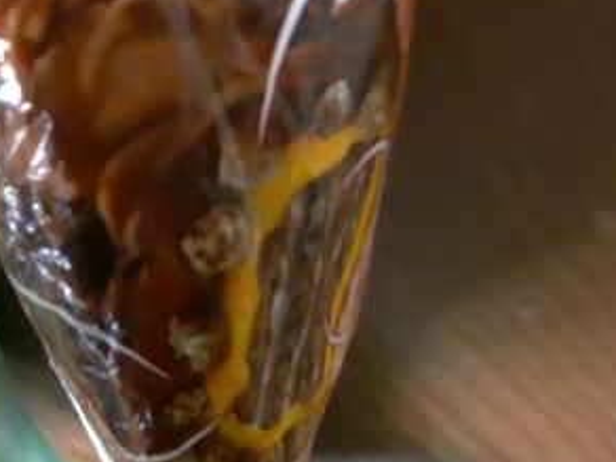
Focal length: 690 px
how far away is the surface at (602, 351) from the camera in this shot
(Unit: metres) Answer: 0.117 m
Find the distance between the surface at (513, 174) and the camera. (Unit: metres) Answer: 0.094 m
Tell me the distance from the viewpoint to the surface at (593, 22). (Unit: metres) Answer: 0.083 m
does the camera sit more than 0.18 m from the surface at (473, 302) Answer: no
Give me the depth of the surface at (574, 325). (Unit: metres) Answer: 0.113 m
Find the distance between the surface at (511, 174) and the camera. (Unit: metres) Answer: 0.094 m
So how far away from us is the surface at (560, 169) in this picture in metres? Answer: 0.094 m
